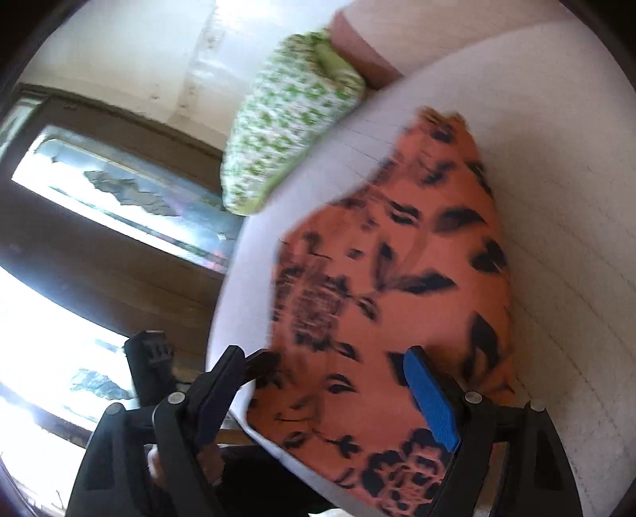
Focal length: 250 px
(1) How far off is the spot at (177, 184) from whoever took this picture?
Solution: Approximately 92.9 cm.
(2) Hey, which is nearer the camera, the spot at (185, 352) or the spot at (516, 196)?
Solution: The spot at (516, 196).
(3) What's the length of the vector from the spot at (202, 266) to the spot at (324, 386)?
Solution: Approximately 98.3 cm.
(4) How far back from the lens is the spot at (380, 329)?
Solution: Approximately 15.2 cm.
